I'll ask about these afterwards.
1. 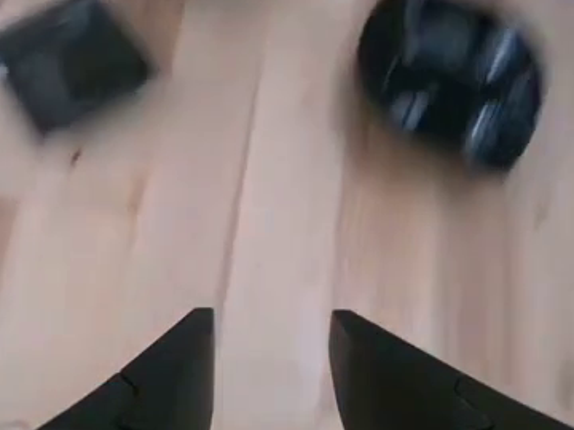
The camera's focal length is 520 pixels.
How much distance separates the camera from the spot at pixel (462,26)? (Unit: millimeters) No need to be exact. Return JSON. {"value_mm": 258}
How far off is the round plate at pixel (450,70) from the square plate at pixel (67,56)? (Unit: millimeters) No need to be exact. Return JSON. {"value_mm": 179}
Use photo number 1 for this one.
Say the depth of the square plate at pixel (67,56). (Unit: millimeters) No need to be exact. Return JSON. {"value_mm": 237}
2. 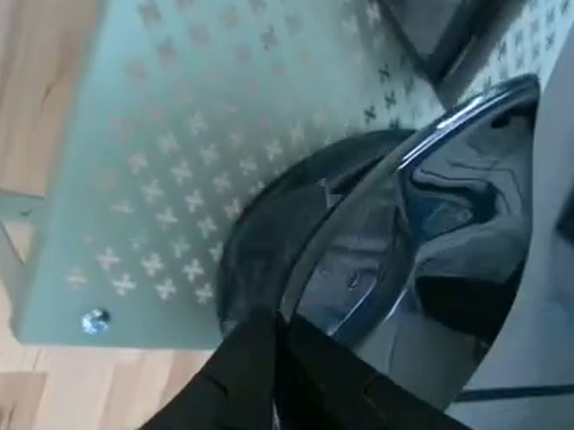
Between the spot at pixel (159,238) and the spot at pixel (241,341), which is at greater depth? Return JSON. {"value": "spot at pixel (159,238)"}
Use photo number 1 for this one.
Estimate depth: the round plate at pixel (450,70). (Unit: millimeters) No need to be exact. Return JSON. {"value_mm": 254}
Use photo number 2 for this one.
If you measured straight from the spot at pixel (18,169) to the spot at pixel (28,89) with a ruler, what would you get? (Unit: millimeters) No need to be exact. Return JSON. {"value_mm": 41}
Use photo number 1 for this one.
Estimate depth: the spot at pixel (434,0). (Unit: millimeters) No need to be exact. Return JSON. {"value_mm": 258}
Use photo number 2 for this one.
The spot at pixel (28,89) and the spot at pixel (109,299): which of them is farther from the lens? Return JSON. {"value": "spot at pixel (28,89)"}
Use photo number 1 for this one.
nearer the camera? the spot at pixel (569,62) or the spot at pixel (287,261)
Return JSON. {"value": "spot at pixel (287,261)"}
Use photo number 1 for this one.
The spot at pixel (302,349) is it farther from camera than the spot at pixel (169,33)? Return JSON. {"value": false}
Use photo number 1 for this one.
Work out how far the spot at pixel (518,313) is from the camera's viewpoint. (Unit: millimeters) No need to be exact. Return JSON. {"value_mm": 232}
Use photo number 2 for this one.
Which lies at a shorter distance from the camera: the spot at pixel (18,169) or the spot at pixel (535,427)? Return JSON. {"value": "spot at pixel (18,169)"}
